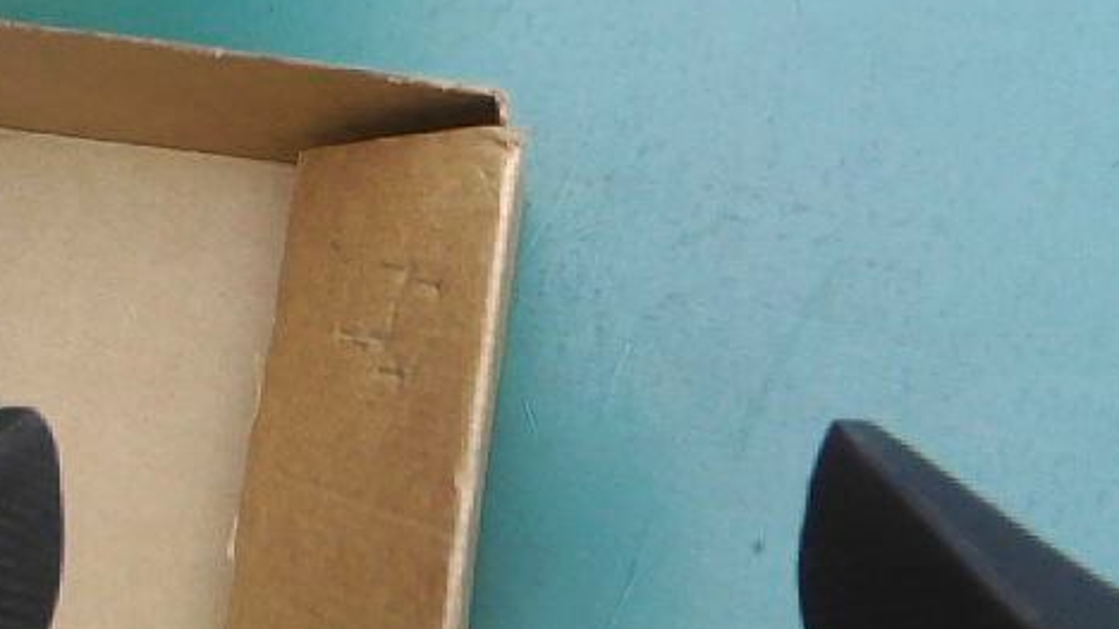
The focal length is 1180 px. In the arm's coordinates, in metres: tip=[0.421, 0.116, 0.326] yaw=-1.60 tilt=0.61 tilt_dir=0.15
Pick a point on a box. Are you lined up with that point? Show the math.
Box: pixel (235, 264)
Spot straight below the gripper: (517, 480)
Gap right in the image ≈ -0.088 m
Gap up in the image ≈ 0.064 m
Image right, in the arm's axes = (cos(yaw), sin(yaw)) = (cos(-1.60), sin(-1.60)) = (-0.029, -1.000)
Image up, in the arm's axes = (-sin(yaw), cos(yaw)) = (1.000, -0.029)
Move = gap right * image right + gap up * image up = -0.088 * (-0.029, -1.000) + 0.064 * (1.000, -0.029) = (0.067, 0.086) m
Target = tip + move = (0.421, 0.116) + (0.067, 0.086) = (0.488, 0.202) m
Distance to move = sqrt(0.067^2 + 0.086^2) = 0.109 m
Lined up (within 0.02 m)? 0.109 >= 0.02, so no
